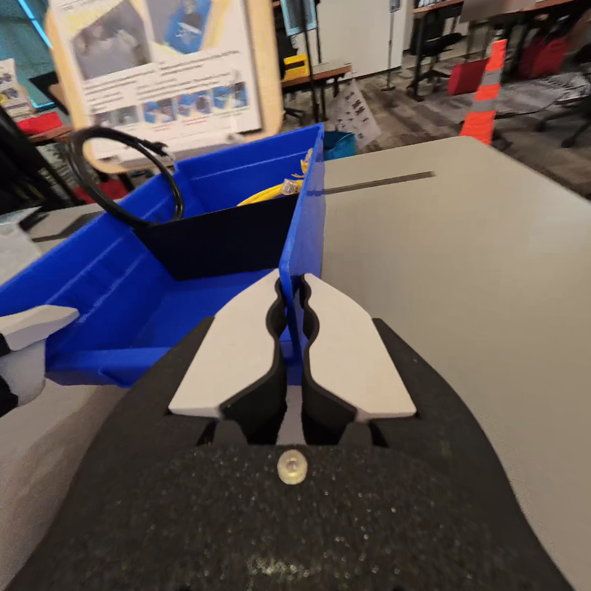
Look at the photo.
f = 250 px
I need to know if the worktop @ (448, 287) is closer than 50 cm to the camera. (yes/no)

yes

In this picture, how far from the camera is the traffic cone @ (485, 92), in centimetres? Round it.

134 cm

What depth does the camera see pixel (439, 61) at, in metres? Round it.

4.27 m

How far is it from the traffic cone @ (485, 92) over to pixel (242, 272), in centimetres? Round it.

186 cm

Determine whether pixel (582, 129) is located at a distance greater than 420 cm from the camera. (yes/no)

no

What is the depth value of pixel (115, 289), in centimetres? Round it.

24 cm

